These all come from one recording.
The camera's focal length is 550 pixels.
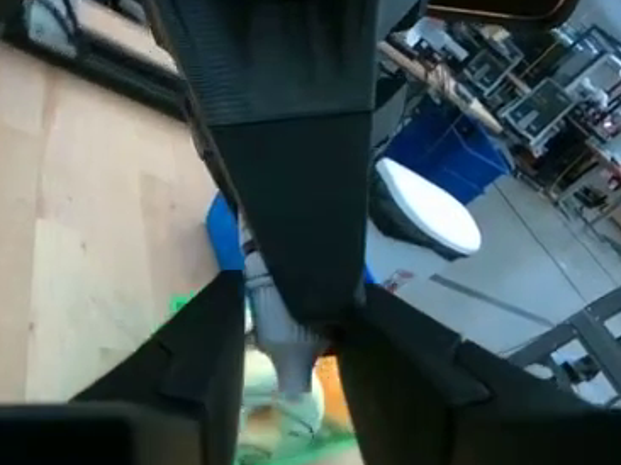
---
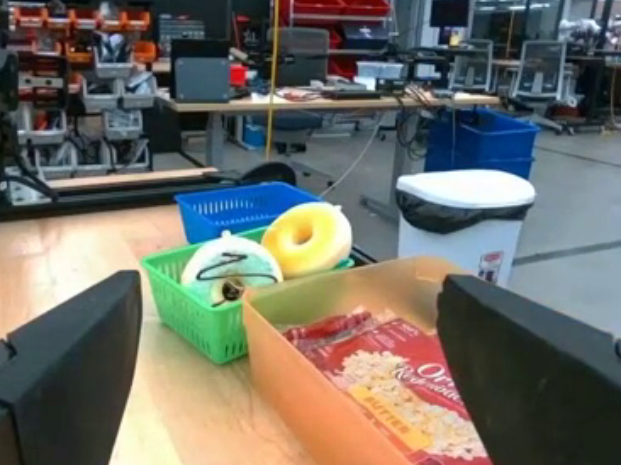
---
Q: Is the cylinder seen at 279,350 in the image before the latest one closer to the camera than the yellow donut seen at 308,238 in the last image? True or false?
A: True
